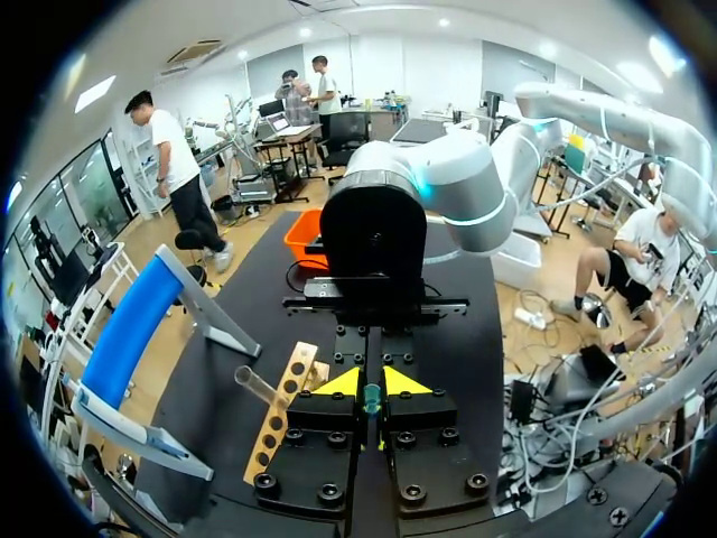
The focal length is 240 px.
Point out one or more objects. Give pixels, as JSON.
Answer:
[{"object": "clear test tube", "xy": [372, 400]}]

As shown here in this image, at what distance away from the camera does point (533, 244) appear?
142.5 centimetres

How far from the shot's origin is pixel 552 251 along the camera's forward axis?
1.779 meters

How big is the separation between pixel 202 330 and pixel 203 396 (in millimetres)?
150

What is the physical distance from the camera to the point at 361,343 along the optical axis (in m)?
0.135

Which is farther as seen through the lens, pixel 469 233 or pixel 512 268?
pixel 512 268

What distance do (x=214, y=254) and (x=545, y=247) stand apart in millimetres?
3015

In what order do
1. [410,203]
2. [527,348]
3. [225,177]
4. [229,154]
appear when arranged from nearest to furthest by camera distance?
[410,203] < [527,348] < [225,177] < [229,154]

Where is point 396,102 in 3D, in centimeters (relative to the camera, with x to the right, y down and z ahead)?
(39.4, -274.7, 290.5)

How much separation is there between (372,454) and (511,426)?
0.889 meters

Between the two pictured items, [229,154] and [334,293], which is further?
[229,154]

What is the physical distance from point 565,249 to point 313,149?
11.319ft

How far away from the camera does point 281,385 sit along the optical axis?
12.11 inches

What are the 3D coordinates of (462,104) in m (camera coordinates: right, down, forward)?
(1.854, -3.559, 3.578)

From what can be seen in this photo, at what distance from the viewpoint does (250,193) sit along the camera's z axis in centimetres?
234.5

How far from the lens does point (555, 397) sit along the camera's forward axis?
29.37 inches

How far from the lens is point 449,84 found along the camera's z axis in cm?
331.2

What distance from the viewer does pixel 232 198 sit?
2392 mm
